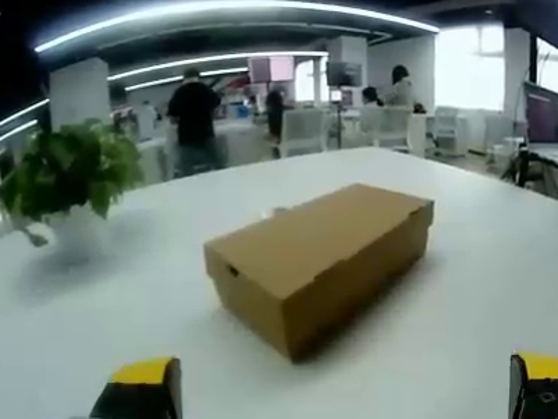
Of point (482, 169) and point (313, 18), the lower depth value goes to point (482, 169).
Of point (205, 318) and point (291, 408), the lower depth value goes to point (291, 408).
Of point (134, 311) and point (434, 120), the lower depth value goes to point (134, 311).
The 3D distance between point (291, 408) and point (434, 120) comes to 5.05 m.
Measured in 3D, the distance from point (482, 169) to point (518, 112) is 1.38 m.
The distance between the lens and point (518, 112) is 3.39 m.
